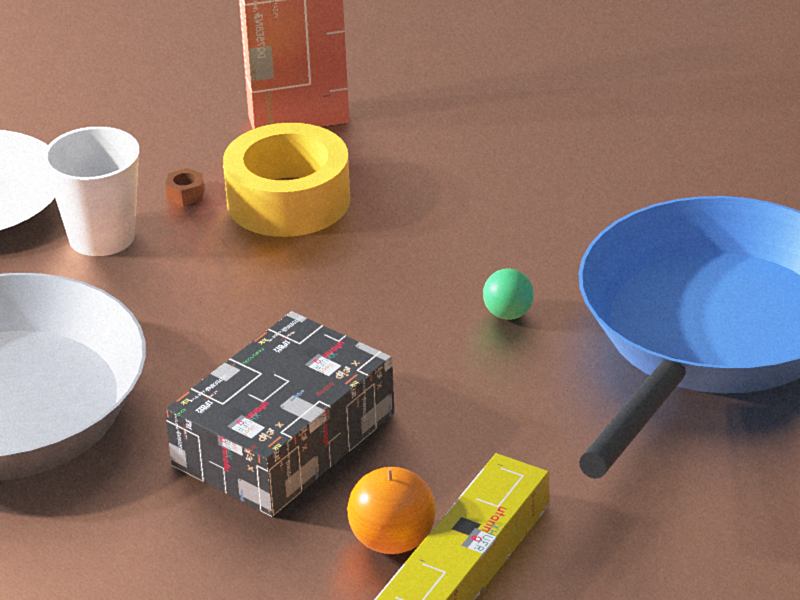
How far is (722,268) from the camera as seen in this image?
2.145 meters

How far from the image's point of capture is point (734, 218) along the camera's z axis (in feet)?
7.082

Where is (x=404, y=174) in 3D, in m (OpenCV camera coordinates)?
(0.004, -0.115, 2.284)

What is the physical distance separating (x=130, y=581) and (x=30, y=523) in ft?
0.351

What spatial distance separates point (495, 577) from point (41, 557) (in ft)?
1.128

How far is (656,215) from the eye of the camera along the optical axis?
2.153 meters

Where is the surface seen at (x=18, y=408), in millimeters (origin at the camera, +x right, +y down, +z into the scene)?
(-310, 88, 2023)

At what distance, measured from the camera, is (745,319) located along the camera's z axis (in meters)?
2.087

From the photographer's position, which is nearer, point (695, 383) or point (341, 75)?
point (695, 383)

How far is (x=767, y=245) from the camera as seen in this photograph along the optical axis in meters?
2.152

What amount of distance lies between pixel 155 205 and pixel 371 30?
35.5 centimetres

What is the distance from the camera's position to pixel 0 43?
2.495 metres

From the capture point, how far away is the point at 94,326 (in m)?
2.082

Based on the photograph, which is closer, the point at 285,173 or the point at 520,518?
the point at 520,518

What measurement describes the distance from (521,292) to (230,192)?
0.302 metres

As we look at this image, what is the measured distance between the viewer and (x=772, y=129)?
2324 millimetres

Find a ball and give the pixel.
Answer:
(508,294)
